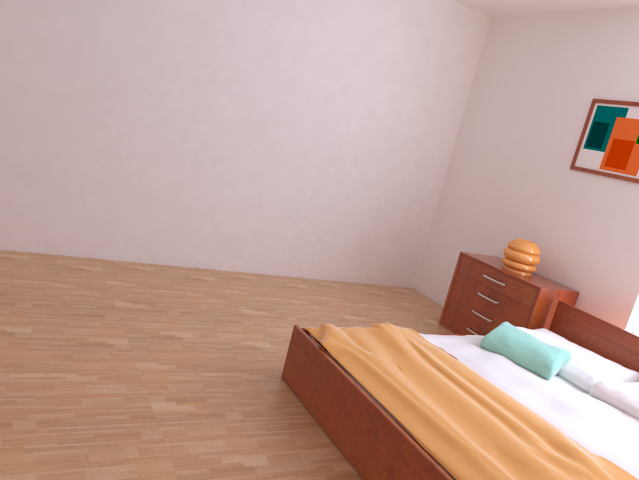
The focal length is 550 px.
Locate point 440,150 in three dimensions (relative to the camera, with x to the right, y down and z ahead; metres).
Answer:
(1.13, -0.83, 5.14)

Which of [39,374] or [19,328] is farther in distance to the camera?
[19,328]

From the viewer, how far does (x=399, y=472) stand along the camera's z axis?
6.58 ft

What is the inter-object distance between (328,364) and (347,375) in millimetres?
144

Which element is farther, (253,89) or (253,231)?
(253,231)

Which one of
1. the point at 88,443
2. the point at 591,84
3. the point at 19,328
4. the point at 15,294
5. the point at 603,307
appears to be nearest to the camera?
the point at 88,443

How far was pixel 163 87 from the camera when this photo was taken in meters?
3.87

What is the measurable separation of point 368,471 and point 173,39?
3.06 m

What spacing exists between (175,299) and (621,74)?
11.2 feet

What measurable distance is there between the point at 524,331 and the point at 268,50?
267 centimetres

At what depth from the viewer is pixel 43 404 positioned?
216 centimetres

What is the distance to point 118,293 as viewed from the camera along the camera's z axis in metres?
3.46

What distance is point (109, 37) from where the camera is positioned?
143 inches

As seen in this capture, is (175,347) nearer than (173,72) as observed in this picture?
Yes

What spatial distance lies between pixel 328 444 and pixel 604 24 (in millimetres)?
3539

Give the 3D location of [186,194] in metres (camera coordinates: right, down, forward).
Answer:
(-1.00, -0.34, 4.16)

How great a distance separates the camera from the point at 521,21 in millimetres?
4660

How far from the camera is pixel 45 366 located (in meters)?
2.43

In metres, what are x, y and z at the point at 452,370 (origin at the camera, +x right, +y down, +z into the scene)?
(0.64, 0.62, 2.64)

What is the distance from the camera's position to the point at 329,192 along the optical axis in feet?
15.5

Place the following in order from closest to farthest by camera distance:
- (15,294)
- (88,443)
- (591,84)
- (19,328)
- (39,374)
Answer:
(88,443), (39,374), (19,328), (15,294), (591,84)

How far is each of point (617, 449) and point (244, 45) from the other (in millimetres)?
3385

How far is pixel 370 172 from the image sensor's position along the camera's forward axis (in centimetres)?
485
